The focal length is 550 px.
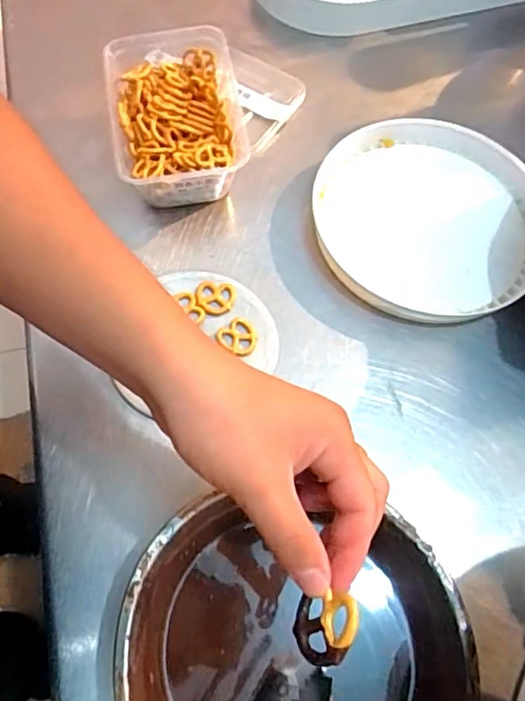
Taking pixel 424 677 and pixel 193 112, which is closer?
pixel 424 677

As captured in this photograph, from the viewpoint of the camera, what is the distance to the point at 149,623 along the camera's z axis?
32.6cm

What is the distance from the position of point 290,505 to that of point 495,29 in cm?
66.9

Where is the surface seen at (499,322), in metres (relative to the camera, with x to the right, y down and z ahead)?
(0.198, -0.023, 0.483)

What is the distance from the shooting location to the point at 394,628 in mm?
372

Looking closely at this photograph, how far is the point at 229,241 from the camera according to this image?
0.507 meters

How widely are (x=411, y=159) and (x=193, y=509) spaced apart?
39.6 centimetres

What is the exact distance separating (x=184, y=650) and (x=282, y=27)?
0.624 meters

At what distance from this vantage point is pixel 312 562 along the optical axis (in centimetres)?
22.9

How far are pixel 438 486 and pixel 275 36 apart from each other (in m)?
0.508

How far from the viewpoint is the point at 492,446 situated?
0.454 meters

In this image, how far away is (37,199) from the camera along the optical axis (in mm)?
241

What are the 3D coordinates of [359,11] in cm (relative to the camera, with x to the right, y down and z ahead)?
(10.2, -36.4, 61.1)

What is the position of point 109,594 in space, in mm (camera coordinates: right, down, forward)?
(-111, 176, 390)

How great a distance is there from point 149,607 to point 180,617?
39 mm

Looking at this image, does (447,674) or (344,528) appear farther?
(447,674)

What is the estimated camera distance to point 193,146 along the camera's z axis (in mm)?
501

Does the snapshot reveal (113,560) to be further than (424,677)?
Yes

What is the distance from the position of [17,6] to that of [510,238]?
1.944 feet

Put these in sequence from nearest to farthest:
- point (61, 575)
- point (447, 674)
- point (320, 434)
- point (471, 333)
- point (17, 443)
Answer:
point (320, 434), point (447, 674), point (61, 575), point (471, 333), point (17, 443)

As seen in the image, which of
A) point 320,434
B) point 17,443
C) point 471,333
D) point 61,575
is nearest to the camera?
point 320,434

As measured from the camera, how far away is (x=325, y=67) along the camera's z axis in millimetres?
606

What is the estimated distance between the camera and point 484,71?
2.094 ft
